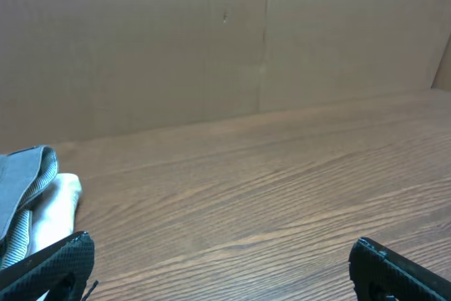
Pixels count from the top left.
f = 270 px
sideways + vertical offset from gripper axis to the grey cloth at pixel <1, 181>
Left 236 millimetres and down 82 millimetres
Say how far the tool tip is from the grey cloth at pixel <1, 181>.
Around 302 millimetres
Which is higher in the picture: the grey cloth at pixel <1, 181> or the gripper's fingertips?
The grey cloth at pixel <1, 181>
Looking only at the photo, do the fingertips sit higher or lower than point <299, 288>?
Higher
